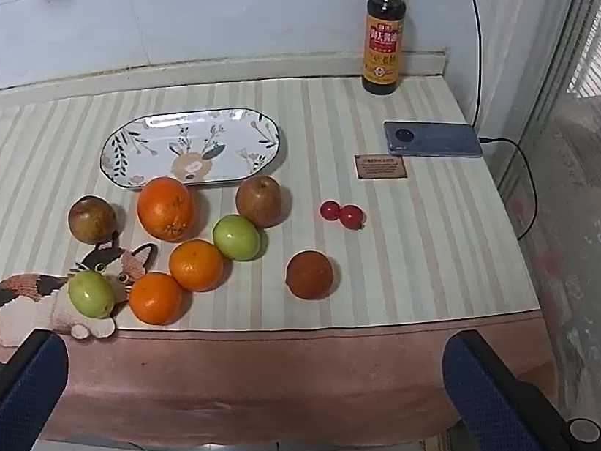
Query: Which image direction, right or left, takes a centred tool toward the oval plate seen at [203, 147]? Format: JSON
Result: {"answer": "left"}
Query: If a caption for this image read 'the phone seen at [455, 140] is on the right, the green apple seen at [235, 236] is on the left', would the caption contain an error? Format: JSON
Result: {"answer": "no"}
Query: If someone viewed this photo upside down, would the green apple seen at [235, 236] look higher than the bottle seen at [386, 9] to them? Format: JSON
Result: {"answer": "yes"}
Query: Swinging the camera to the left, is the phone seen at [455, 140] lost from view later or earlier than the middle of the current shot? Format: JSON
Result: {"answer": "earlier"}
